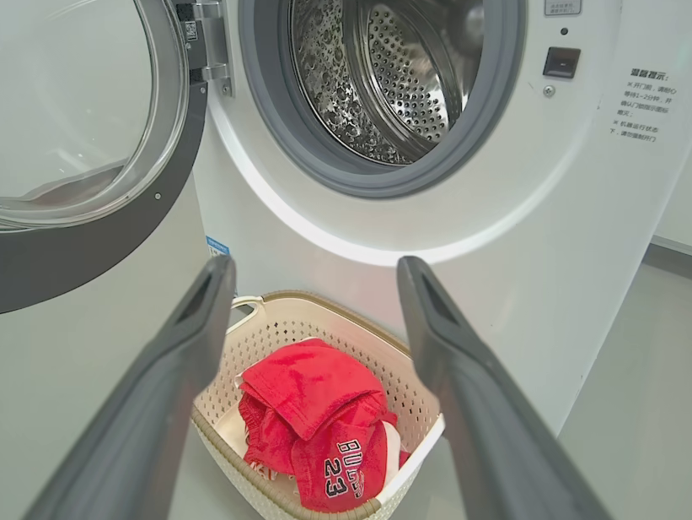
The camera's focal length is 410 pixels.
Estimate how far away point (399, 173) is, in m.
0.423
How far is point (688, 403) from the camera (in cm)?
55.6
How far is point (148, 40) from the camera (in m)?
0.437
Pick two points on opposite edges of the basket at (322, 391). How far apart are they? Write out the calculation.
True size ≈ 23.8 cm
Edges: (253, 506), (366, 320)
Size in pixels = √((366 − 253)² + (506 − 320)²) = 218 px
